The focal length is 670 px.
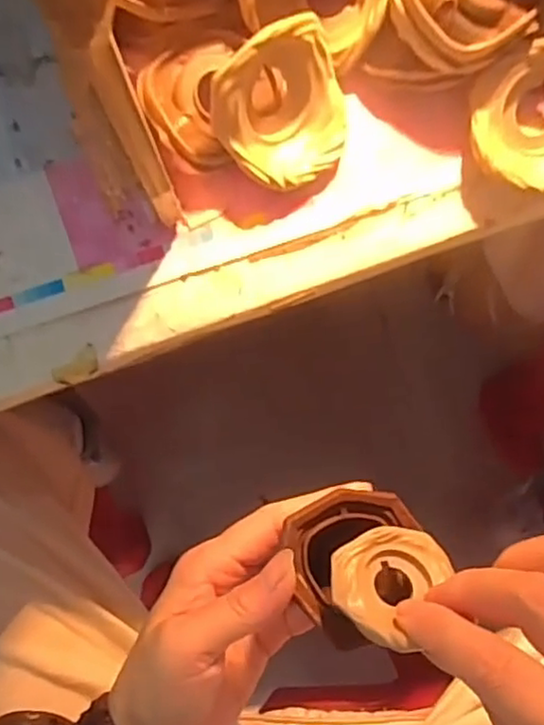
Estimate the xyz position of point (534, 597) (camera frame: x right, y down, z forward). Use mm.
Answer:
(79, 71, 195)

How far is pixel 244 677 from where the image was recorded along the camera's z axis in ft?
0.942

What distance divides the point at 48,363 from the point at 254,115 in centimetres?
11.7

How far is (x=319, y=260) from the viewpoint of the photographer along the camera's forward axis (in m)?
0.266

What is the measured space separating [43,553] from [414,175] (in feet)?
0.846

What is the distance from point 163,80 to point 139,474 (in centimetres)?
72.2

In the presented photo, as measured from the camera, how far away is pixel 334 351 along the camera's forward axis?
3.206ft

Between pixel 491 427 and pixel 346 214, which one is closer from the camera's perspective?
pixel 346 214

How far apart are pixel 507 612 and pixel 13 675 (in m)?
0.244

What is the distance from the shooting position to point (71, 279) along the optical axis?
25.9 centimetres

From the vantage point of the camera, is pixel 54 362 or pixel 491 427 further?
pixel 491 427

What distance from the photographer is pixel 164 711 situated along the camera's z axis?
24.8 centimetres

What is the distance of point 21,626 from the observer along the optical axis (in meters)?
0.320

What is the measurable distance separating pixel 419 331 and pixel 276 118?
75.9 cm

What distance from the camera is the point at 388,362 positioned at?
997mm

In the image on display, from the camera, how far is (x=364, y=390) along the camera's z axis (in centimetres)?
98.9

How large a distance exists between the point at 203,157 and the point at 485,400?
0.784m

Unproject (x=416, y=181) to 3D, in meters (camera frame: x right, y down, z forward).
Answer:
(0.055, -0.067, 0.271)

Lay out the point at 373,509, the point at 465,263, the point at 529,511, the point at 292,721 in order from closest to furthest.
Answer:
the point at 373,509, the point at 292,721, the point at 529,511, the point at 465,263

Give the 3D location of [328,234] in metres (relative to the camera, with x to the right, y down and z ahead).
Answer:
(0.021, -0.047, 0.267)

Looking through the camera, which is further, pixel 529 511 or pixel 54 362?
pixel 529 511

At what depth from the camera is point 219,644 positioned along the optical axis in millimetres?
245

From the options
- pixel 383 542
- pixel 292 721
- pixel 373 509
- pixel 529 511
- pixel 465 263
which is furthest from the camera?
pixel 465 263
